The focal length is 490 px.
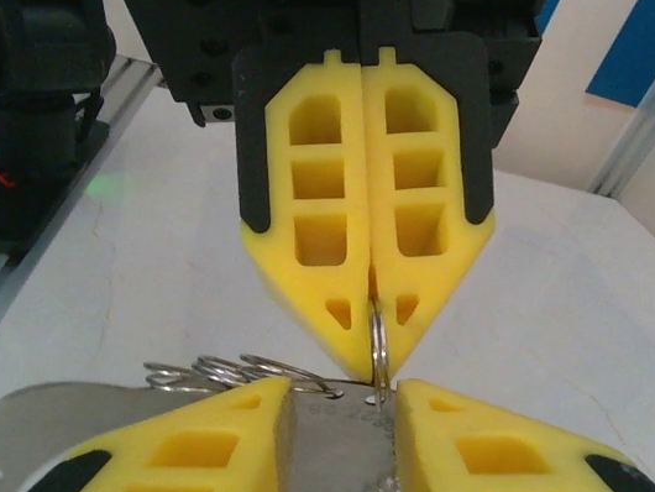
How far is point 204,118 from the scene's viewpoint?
15.2 cm

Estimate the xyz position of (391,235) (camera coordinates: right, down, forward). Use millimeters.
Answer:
(12, -2, 95)

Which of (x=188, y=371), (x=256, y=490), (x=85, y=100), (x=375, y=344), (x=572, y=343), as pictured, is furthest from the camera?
(x=85, y=100)

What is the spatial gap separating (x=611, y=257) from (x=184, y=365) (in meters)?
0.515

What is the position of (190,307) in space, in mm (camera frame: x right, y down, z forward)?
(-91, 41, 327)

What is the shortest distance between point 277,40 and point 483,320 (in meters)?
0.353

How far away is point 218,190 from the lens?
17.62 inches

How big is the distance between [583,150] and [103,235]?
2.378 feet

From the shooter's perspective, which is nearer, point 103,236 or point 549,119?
point 103,236

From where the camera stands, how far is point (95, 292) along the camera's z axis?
0.315 meters

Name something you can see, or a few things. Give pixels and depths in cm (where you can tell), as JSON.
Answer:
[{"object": "plate", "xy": [335, 456], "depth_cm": 26.2}, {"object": "ring", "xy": [378, 345]}]

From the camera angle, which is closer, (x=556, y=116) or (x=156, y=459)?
(x=156, y=459)

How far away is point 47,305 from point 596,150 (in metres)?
0.792

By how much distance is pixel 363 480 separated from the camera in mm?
255

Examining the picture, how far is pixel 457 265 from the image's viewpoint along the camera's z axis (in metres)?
0.095

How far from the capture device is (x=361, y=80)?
9.6cm

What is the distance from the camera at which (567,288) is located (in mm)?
488

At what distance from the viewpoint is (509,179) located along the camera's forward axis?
0.687 metres
